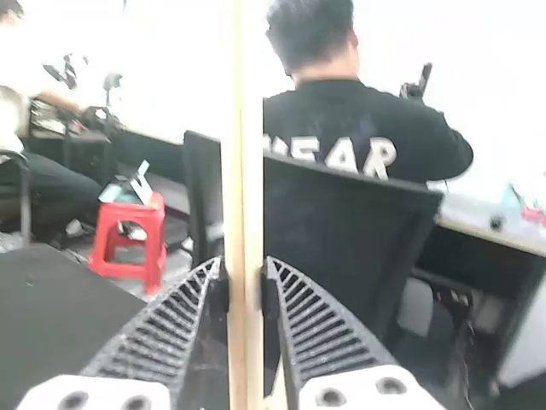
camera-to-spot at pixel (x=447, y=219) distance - 1.39 meters
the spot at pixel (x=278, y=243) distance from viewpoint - 0.68 meters
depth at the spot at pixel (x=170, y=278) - 1.72 meters
